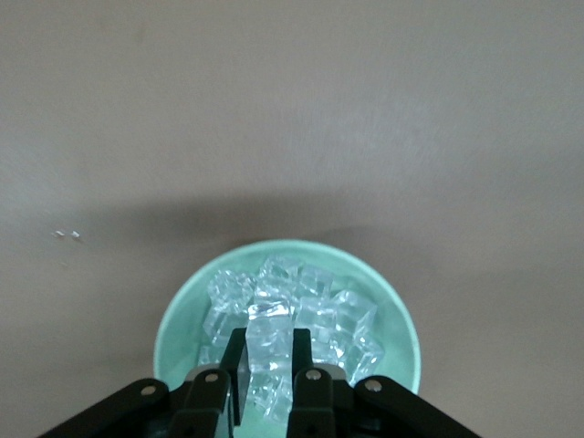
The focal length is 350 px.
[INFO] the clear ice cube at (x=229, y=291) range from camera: 19.8cm
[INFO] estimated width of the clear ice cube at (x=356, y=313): 2.2cm
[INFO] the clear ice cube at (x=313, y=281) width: 1.9cm
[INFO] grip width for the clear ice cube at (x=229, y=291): 2.5cm
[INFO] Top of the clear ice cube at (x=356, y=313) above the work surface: 2.8cm
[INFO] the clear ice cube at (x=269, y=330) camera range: 16.6cm
